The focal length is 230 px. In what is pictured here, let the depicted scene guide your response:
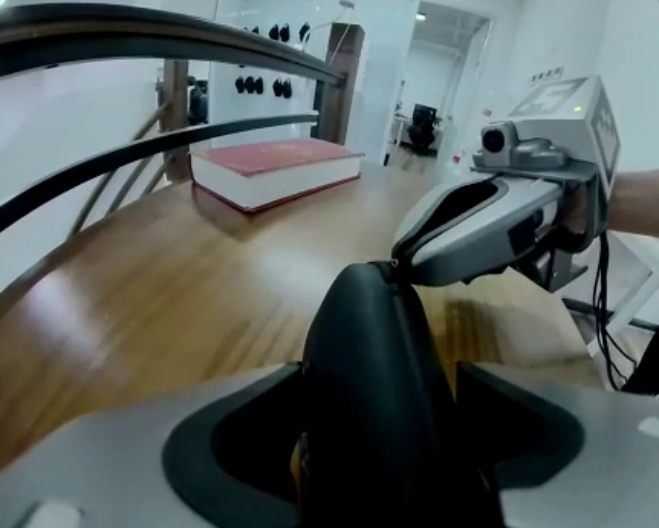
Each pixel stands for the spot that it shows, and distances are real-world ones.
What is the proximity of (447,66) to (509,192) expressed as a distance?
16.297 ft

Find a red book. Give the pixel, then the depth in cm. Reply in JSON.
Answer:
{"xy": [274, 169], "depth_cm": 29.2}

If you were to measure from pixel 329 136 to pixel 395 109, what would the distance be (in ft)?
6.833

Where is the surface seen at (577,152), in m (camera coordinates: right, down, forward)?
(0.144, -0.068, 0.080)

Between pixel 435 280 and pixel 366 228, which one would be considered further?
pixel 366 228

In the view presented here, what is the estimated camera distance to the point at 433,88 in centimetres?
334.7

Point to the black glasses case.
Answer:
[381,377]

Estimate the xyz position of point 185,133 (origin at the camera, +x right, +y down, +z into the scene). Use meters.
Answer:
(-0.303, -0.256, 0.411)

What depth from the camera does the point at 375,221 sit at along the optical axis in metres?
0.312

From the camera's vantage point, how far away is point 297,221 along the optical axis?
0.291 m

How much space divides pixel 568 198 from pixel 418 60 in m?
4.951

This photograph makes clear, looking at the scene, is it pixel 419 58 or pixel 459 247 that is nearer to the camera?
pixel 459 247

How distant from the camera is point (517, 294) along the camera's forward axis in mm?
202

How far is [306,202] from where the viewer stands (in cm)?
33.6

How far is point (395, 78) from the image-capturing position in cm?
223.2

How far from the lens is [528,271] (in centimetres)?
14.1

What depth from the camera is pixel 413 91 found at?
353.3 centimetres

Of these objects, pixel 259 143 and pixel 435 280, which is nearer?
pixel 435 280

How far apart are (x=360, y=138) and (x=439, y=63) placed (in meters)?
2.505
